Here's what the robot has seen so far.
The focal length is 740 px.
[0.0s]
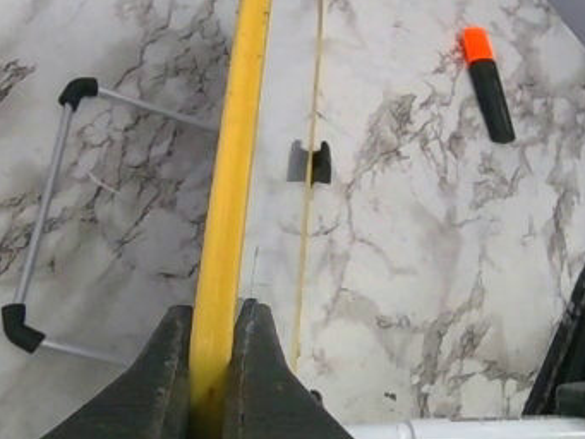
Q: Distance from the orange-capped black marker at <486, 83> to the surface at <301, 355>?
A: roughly 326 mm
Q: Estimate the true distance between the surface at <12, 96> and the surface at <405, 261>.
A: roughly 276 mm
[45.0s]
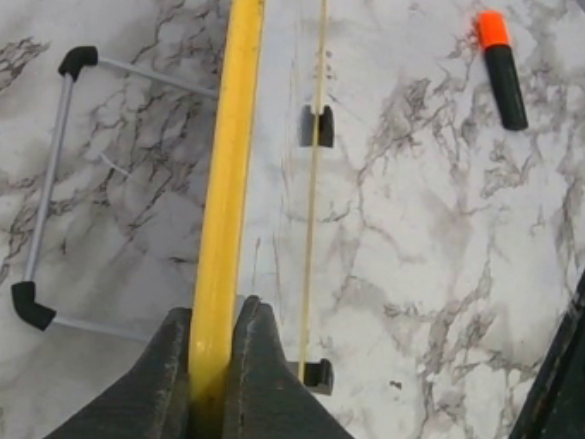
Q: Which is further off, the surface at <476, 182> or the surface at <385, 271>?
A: the surface at <476, 182>
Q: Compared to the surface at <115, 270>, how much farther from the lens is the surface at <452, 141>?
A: roughly 205 mm
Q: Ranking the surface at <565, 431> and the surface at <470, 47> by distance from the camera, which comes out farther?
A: the surface at <470, 47>
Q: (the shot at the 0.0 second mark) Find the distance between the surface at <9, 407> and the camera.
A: roughly 326 mm
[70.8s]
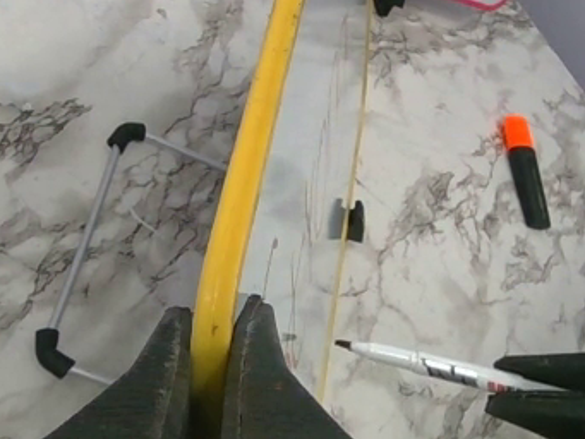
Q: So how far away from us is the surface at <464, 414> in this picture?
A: roughly 499 mm
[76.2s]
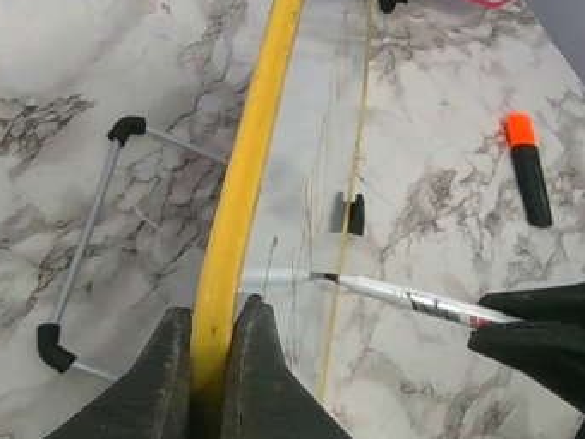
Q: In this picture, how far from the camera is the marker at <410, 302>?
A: roughly 337 mm
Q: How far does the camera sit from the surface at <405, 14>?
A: roughly 661 mm
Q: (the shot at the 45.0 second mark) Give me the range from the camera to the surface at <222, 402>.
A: roughly 94 mm
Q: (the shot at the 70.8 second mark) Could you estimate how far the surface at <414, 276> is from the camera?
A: roughly 528 mm
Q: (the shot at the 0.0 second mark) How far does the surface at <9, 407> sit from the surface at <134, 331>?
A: roughly 73 mm
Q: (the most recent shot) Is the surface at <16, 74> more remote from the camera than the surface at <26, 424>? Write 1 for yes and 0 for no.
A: 1
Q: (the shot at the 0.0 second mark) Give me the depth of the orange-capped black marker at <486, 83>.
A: roughly 640 mm
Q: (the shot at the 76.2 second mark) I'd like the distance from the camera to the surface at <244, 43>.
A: roughly 521 mm
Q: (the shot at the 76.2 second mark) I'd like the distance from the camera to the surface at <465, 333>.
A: roughly 532 mm
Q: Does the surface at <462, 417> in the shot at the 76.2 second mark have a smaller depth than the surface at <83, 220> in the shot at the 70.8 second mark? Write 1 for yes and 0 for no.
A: 0
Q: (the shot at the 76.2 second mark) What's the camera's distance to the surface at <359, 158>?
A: roughly 543 mm
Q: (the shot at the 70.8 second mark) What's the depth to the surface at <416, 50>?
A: roughly 653 mm
